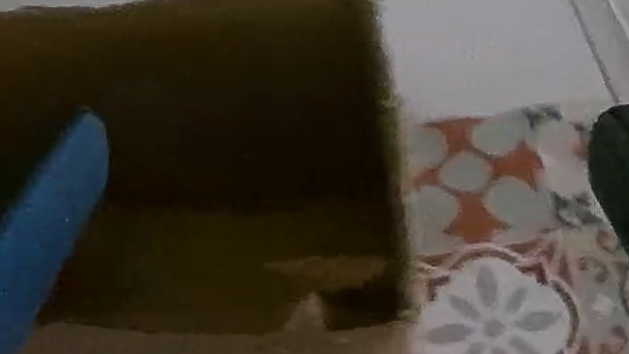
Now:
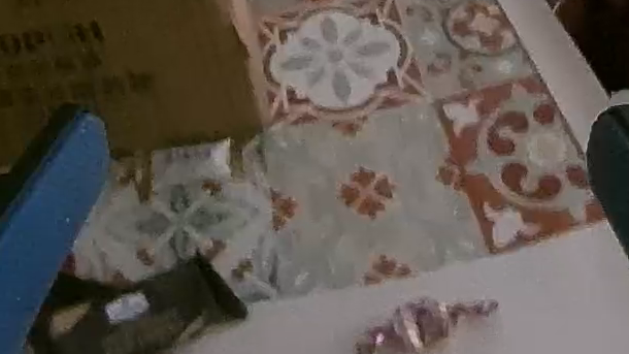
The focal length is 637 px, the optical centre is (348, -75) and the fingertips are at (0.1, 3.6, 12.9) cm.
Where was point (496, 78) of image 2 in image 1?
out of view
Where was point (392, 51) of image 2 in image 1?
[561, 323]
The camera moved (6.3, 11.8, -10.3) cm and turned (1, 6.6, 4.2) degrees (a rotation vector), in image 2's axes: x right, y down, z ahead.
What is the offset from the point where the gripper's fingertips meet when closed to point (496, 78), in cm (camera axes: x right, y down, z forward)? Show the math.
Same point in image 1: out of view, so can't triangulate
Depth ≈ 33.6 cm
Right of the camera ≈ 8.1 cm
Down from the camera ≈ 8.4 cm
From the fingertips = (right, down, depth) - fingertips = (8.1, 8.4, 33.6) - (0.1, 3.6, 12.9) = (8.0, 4.8, 20.7) cm
Between the fingers? no
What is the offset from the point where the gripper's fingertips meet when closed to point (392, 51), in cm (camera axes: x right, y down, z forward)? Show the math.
Same point in image 1: (561, 323)
Lens distortion: too large to triangulate
Depth ≈ 36.3 cm
Right of the camera ≈ 2.6 cm
Down from the camera ≈ 7.3 cm
From the fingertips = (right, down, depth) - fingertips = (2.6, 7.3, 36.3) - (0.1, 3.6, 12.9) = (2.5, 3.7, 23.4) cm
Between the fingers? no
